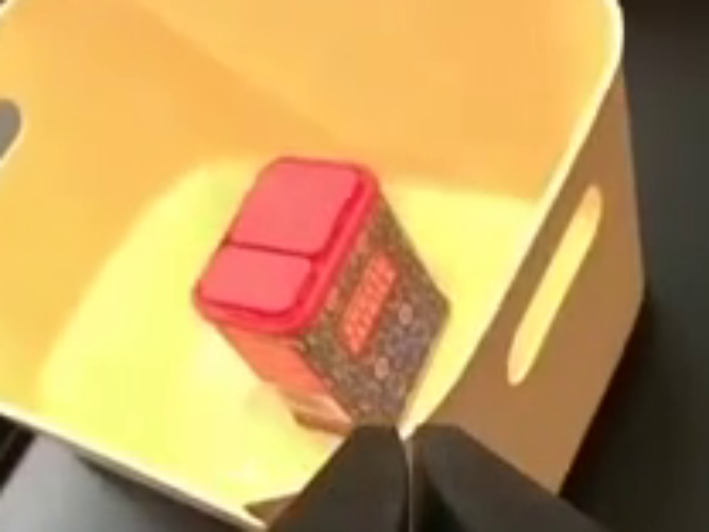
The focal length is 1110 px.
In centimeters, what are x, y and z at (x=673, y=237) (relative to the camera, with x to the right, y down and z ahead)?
(11.4, -1.0, 40.3)

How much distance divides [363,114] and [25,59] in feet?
0.475

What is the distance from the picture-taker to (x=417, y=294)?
394 millimetres

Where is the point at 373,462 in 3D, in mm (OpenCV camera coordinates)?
(1, 17, 95)

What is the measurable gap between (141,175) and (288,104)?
87 millimetres

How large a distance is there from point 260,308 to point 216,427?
102 millimetres

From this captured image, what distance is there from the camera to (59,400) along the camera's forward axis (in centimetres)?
47.3

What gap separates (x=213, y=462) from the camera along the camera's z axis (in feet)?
1.387

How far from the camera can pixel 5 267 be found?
1.525 ft

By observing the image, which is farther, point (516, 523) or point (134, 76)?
point (134, 76)

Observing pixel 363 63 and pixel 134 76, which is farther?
pixel 134 76

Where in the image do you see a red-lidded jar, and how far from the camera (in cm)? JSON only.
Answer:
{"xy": [322, 291], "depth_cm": 34.9}

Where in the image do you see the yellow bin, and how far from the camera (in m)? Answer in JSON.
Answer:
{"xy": [574, 28], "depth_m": 0.339}

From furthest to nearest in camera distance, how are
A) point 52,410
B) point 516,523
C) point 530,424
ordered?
1. point 52,410
2. point 530,424
3. point 516,523

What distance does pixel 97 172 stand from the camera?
1.609 ft

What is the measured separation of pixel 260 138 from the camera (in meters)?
0.487

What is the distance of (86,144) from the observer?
0.483 meters

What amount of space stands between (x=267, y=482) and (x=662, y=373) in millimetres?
146

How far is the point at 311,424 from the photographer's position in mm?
407
